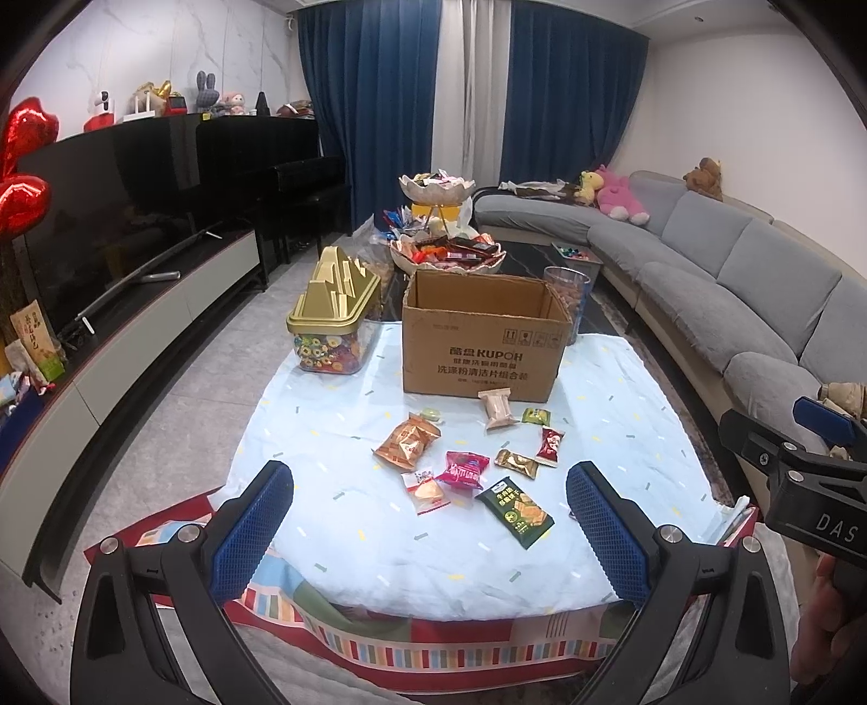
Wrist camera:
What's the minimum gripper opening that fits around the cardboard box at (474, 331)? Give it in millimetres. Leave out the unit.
228

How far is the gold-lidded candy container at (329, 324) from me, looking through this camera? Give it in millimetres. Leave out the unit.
500

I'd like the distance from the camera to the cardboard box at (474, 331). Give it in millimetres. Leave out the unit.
442

